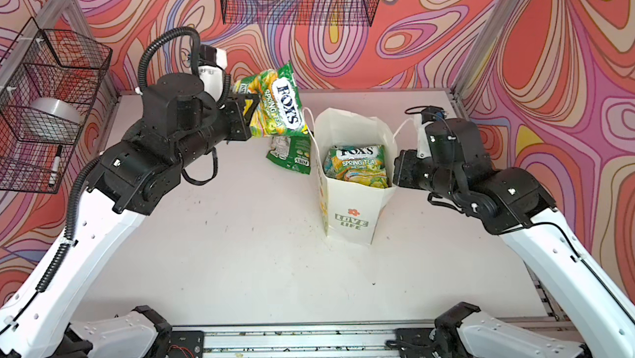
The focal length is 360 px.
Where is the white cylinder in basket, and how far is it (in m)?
(48, 113), 0.702 m
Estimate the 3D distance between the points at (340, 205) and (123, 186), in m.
0.507
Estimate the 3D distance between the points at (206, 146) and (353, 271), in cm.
55.8
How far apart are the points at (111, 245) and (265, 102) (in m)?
0.327
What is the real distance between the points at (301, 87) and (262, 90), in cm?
67.1
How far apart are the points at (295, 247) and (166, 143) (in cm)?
56.8
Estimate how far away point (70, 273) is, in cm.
38.5
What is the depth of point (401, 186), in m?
0.628
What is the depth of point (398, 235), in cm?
91.2
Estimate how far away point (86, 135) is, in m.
1.100
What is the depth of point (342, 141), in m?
0.938
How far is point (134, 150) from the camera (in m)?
0.442
